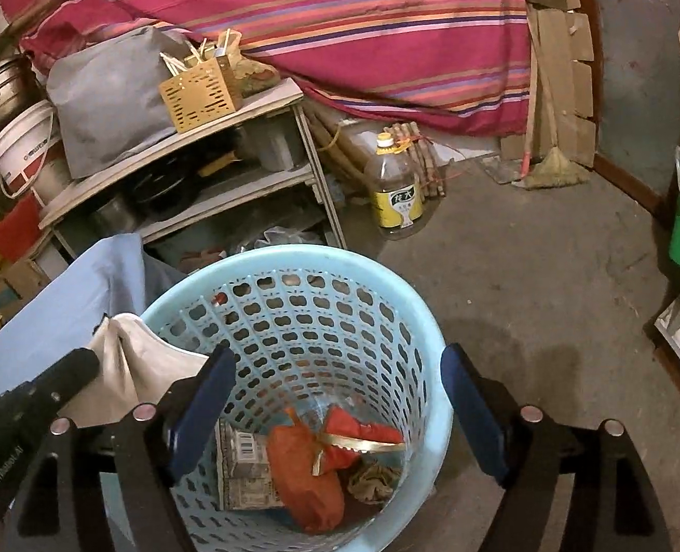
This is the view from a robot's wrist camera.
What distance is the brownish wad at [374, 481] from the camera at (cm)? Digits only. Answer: 27.1
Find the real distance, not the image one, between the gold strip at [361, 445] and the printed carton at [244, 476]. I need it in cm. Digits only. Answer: 11.9
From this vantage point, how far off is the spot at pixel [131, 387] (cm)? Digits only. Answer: 14.2
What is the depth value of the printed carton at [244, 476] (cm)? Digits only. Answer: 25.9
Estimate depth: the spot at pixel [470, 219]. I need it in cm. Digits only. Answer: 102.8
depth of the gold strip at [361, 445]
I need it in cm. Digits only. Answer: 26.8
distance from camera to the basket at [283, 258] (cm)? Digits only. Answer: 26.5
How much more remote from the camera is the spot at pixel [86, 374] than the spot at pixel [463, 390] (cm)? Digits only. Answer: 3.4
